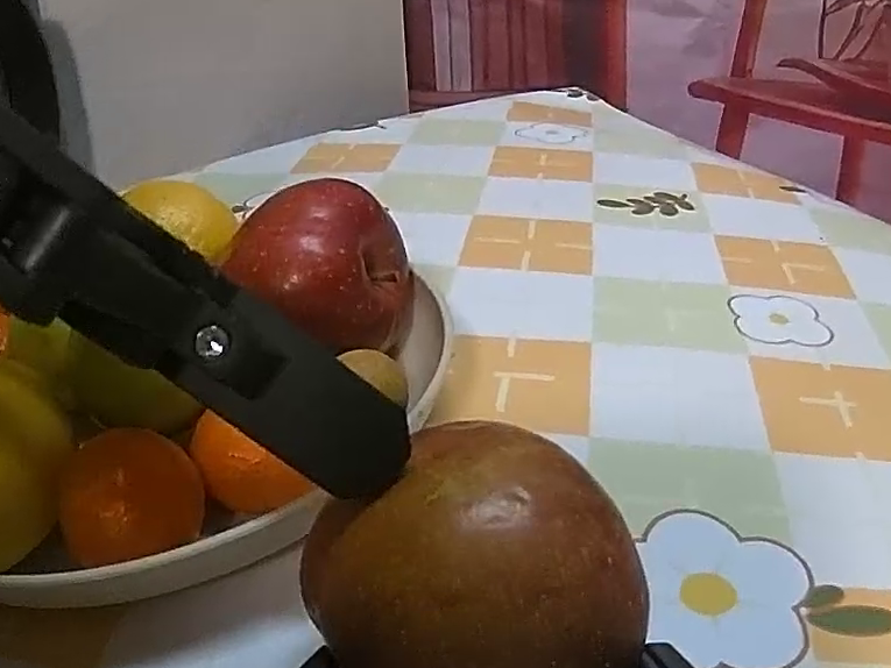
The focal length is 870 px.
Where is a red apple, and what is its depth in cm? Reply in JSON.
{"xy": [322, 251], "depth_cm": 22.9}
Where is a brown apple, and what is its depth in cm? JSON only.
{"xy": [485, 577], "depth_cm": 11.5}
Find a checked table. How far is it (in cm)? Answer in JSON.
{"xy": [846, 379], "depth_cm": 27.6}
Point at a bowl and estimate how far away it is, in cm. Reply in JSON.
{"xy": [124, 583], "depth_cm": 17.2}
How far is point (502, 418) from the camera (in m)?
0.258
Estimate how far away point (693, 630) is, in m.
0.191
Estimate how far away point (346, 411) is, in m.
0.123
